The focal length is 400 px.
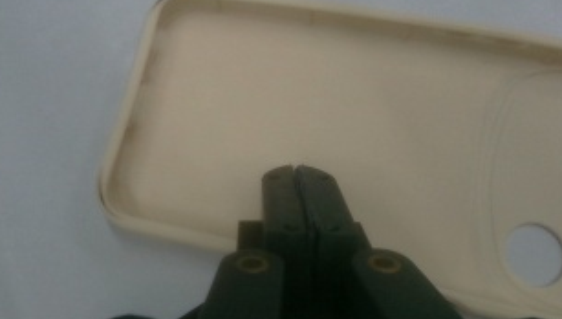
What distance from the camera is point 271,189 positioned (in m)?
0.091

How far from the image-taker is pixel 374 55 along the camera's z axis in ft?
0.436

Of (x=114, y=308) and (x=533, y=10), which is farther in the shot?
(x=533, y=10)

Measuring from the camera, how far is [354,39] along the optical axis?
133 millimetres

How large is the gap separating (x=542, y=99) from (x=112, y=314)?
0.483 feet

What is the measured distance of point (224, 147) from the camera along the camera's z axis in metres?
0.126

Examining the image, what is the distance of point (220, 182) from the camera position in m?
0.124

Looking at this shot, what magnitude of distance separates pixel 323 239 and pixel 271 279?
0.046 feet

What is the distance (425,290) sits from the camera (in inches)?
2.52

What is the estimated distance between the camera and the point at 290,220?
0.257 ft

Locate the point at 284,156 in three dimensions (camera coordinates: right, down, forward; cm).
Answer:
(0.1, -0.1, 12.5)

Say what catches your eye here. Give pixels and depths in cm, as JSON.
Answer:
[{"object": "beige rubbery phone case", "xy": [381, 107], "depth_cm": 12.9}]

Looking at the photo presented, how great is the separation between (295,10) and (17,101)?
0.099 metres

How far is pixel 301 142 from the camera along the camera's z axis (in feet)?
0.415

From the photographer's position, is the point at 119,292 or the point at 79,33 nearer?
the point at 119,292

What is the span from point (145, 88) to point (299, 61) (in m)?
0.051

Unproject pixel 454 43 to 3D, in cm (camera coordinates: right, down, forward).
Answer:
(5.5, -3.7, 13.1)
